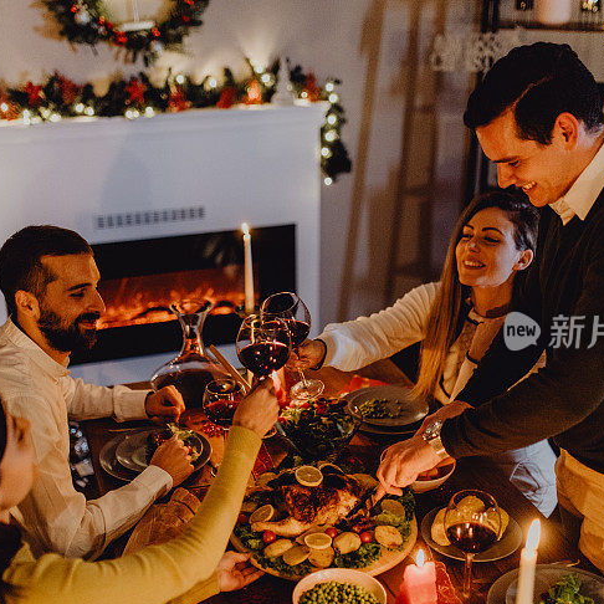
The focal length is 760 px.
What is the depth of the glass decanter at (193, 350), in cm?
200.8
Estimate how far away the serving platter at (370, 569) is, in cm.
143.3
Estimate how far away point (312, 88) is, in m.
3.738
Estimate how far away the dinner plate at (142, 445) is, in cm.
181.8
